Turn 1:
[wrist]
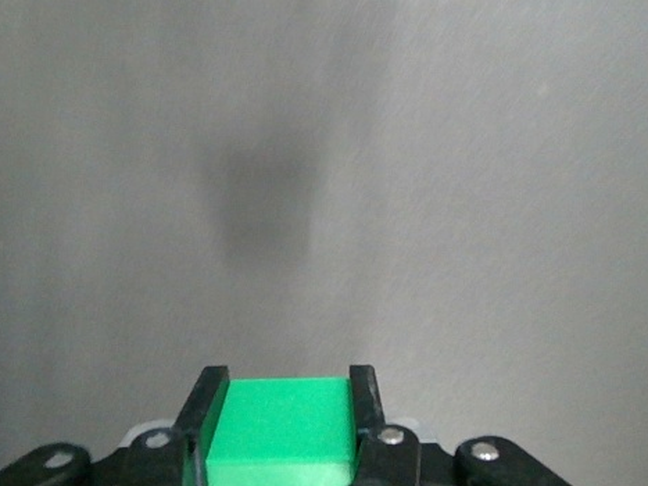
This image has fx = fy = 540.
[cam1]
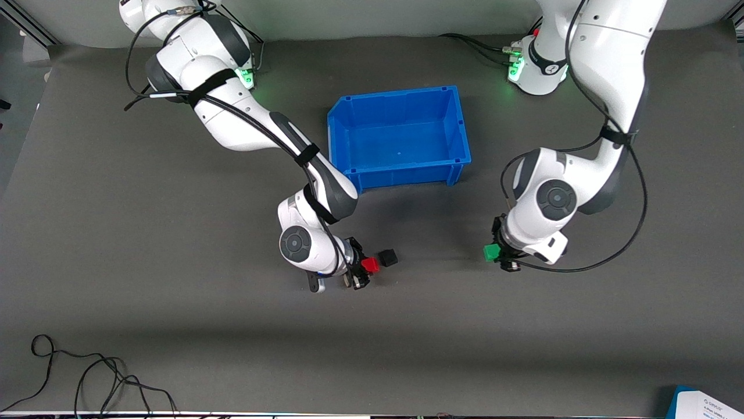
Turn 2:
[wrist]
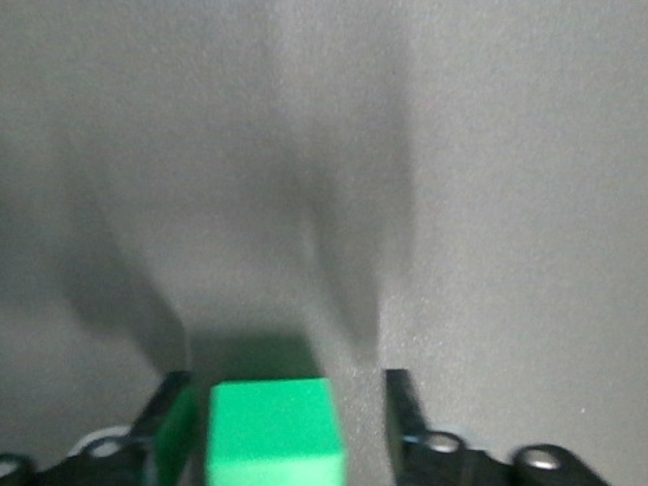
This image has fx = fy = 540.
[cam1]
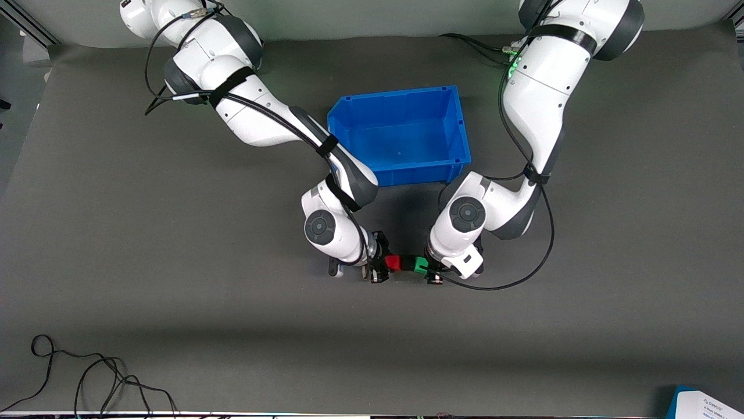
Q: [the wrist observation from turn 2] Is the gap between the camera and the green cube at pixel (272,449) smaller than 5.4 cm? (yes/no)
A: No.
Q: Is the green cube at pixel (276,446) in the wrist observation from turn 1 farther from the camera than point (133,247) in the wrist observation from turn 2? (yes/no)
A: No.
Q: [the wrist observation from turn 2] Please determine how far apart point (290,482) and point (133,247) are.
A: 7.7 cm.
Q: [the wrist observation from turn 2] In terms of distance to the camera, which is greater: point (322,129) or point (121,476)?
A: Point (322,129).
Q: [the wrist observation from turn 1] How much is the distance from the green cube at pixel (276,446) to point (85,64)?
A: 17.1 cm.
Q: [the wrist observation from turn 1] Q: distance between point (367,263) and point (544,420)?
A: 11.4 cm.
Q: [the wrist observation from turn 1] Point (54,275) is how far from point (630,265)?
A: 25.3 cm.
